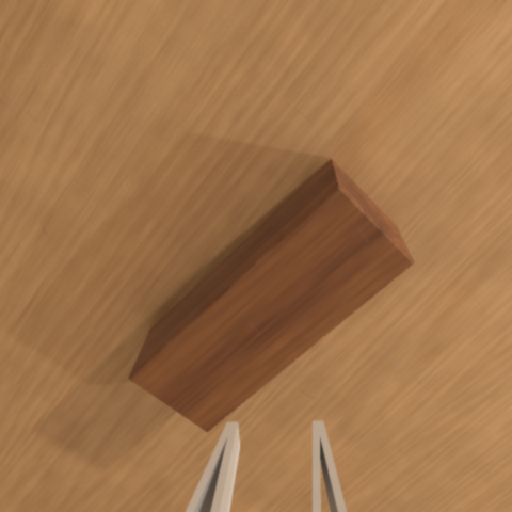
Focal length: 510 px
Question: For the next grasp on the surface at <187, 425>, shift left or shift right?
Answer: left

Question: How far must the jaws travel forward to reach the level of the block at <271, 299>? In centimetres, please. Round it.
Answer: 9

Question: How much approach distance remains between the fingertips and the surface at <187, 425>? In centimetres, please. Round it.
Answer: 14

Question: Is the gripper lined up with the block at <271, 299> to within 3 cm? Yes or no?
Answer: yes

